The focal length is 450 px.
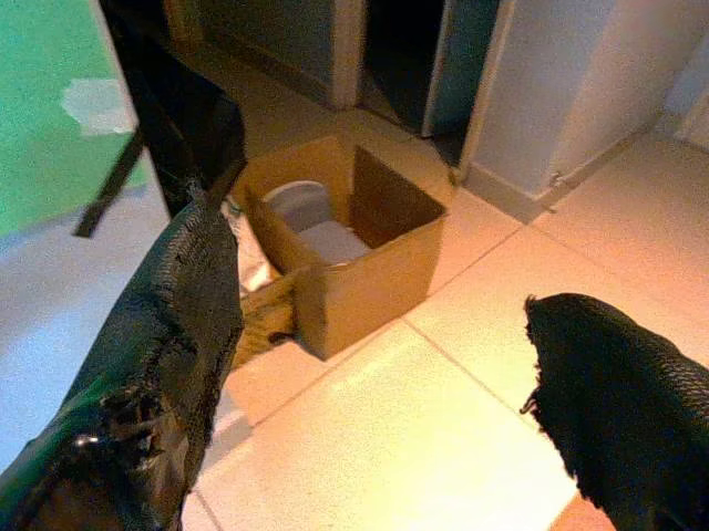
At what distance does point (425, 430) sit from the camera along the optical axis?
33.10 inches

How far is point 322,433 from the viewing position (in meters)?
0.834

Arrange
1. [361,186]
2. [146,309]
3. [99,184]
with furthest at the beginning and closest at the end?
1. [361,186]
2. [99,184]
3. [146,309]

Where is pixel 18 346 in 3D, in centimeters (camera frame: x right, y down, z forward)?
(-31.9, 8.1, 42.0)

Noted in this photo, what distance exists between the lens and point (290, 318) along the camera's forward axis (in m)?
0.923

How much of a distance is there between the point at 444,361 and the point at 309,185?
1.546 ft

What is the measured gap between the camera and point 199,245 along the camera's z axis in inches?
3.03

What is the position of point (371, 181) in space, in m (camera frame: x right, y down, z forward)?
(0.038, -0.181, 1.016)

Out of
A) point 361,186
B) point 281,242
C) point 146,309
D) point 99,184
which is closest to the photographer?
point 146,309

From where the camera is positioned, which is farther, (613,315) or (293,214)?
(293,214)

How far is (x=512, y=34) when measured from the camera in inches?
40.87

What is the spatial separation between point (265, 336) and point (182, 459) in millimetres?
863

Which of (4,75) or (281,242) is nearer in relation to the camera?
(4,75)

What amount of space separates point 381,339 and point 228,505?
0.424 m

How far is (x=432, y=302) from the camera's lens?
1.034 meters

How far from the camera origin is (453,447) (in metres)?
0.821

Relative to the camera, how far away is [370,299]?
2.914 ft

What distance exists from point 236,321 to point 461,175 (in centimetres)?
128.9

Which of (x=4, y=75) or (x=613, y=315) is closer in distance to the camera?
(x=613, y=315)

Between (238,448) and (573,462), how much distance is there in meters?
0.823

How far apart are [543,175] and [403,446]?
769 mm

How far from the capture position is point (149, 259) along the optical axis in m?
0.070

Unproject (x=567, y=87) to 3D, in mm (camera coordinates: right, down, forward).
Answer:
(482, -395, 1004)
